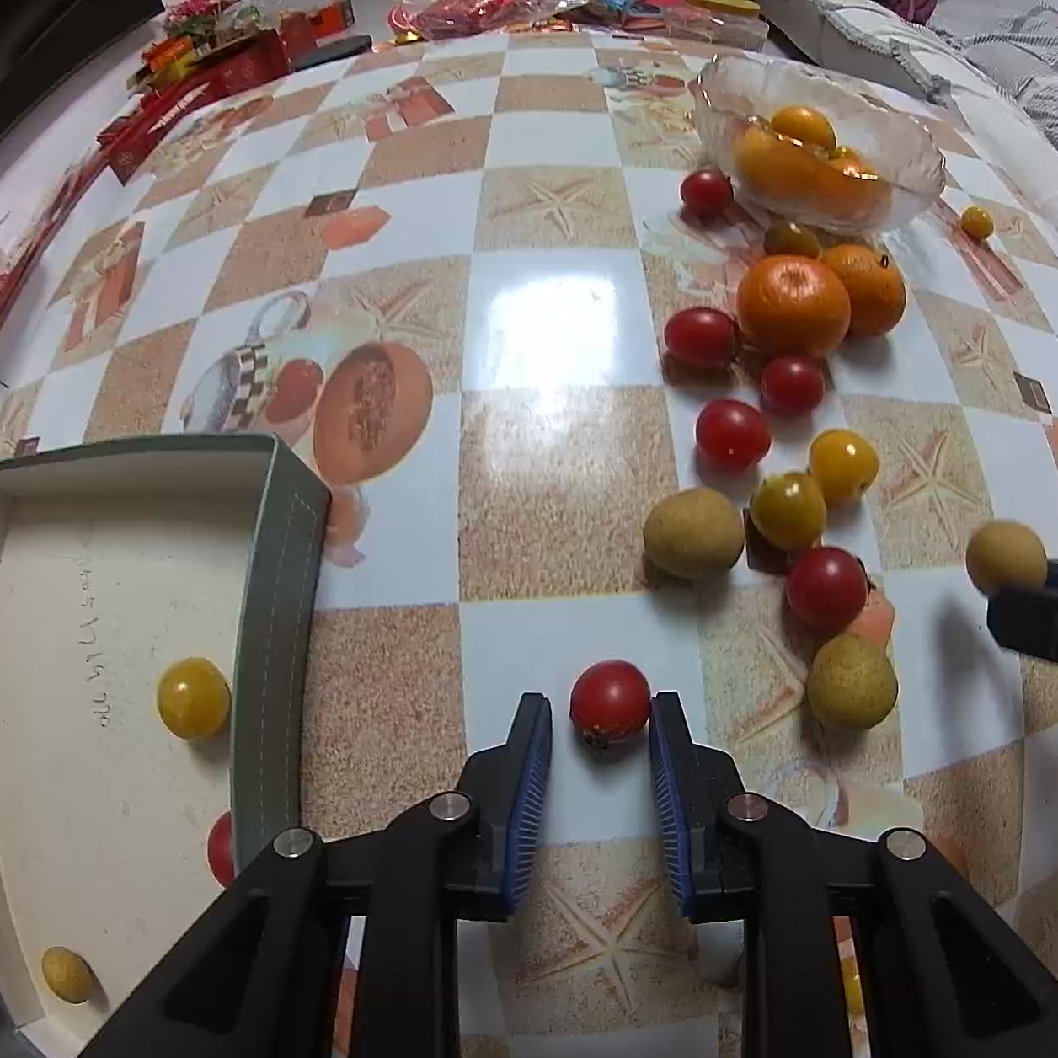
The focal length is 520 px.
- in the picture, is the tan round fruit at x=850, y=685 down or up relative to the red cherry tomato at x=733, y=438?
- Down
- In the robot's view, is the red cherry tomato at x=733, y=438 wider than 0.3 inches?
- Yes
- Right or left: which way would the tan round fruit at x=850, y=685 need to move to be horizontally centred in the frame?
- Left
